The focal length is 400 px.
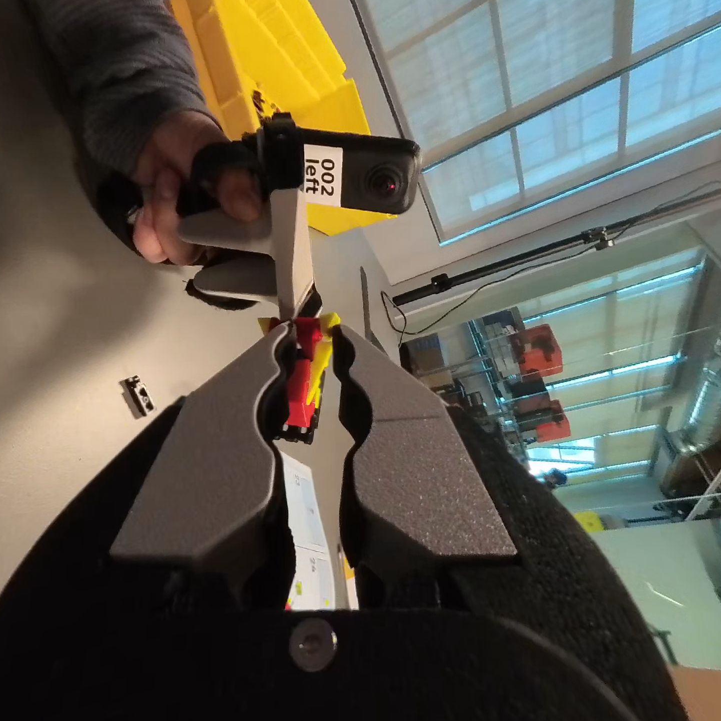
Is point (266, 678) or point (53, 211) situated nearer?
point (266, 678)

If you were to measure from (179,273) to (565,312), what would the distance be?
4.797 metres

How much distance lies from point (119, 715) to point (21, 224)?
0.691 ft

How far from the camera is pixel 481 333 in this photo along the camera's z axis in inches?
156.81

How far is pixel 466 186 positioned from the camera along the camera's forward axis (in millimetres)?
3280

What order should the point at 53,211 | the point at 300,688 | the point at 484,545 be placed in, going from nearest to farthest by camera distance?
1. the point at 300,688
2. the point at 484,545
3. the point at 53,211

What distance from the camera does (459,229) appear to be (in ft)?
11.809

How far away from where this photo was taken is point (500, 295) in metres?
3.682

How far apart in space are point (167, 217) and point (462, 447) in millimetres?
191

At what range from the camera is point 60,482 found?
15.6cm

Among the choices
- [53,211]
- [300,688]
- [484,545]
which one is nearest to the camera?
[300,688]

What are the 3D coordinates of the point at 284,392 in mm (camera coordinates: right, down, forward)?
(-21, 9, 109)

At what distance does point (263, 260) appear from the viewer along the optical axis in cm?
21.0

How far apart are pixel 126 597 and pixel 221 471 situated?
2.6 centimetres

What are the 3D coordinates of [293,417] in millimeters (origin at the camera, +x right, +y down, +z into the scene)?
(-24, 20, 142)

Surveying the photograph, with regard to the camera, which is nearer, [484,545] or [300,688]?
[300,688]

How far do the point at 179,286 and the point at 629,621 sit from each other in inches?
10.72

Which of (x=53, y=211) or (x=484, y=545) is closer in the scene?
(x=484, y=545)

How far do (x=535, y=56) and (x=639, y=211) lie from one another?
1404mm

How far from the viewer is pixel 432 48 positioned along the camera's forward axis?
8.341 ft

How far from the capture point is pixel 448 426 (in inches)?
3.62

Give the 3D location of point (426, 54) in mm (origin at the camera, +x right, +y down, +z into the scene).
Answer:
(396, -1883, 2565)

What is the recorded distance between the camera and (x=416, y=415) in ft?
0.311
